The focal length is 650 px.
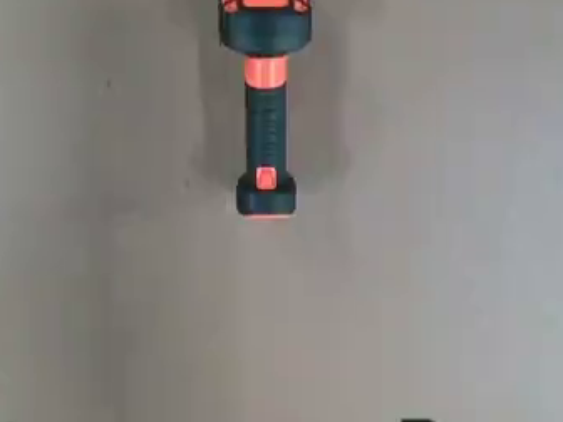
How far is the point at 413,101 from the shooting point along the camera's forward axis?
558 mm

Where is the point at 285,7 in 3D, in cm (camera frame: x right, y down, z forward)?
(0.3, -14.5, 45.9)

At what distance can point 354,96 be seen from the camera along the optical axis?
0.55 metres

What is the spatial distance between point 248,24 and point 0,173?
0.27 metres

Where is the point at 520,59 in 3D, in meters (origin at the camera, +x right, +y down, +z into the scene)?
(0.201, -0.128, 0.553)

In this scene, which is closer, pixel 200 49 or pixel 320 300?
pixel 200 49

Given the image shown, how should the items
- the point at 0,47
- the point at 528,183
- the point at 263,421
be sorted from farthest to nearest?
the point at 263,421 > the point at 528,183 > the point at 0,47

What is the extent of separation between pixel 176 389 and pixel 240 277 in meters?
0.13

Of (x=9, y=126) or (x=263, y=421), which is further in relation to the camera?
(x=263, y=421)

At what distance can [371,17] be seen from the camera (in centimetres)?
53.9

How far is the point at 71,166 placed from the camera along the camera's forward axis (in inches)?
22.02

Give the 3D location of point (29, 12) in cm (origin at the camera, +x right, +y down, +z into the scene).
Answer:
(-21.1, -16.6, 52.7)

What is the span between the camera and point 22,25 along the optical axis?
1.735 ft

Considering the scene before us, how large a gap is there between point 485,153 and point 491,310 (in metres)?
0.15

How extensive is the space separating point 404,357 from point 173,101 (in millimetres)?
316

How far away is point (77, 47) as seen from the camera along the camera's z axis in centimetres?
53.5

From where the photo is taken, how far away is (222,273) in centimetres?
58.7

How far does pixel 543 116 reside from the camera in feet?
1.85

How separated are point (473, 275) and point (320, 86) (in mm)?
220

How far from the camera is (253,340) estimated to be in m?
0.60

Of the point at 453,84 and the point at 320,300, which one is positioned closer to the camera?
the point at 453,84

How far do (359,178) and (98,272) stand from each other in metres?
0.25

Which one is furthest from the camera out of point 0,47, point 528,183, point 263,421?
point 263,421
